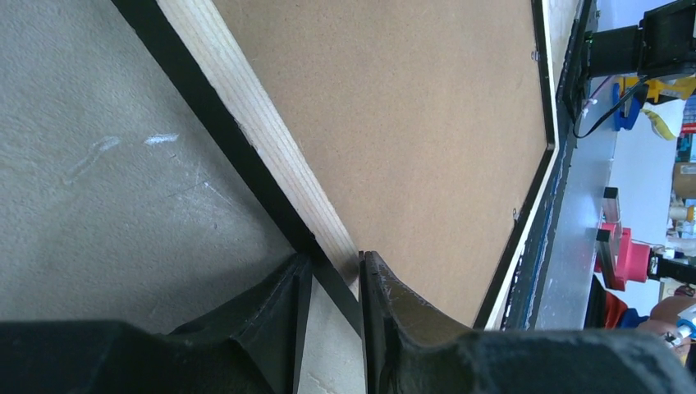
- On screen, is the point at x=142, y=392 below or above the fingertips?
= below
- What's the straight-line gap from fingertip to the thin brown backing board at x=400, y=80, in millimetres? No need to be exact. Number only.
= 97
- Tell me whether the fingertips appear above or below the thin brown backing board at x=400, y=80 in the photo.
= below
